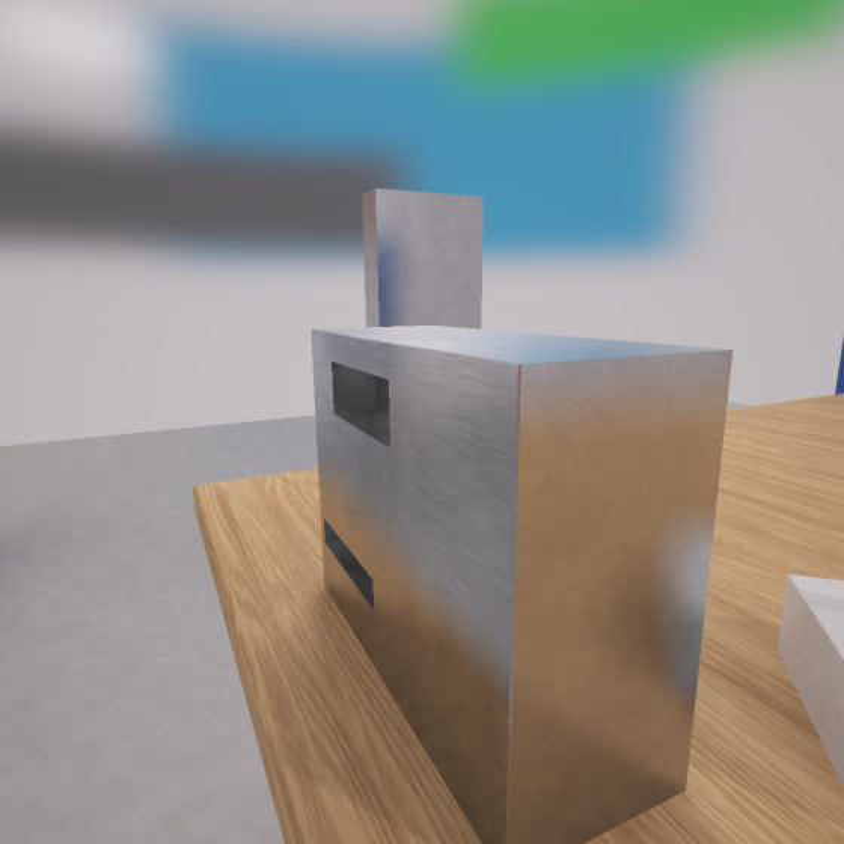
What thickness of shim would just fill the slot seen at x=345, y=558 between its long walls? ~16 millimeters
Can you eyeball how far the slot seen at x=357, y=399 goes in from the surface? ~23 millimeters
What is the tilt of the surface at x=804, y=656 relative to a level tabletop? ~90°
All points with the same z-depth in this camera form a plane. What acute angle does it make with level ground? ~78°
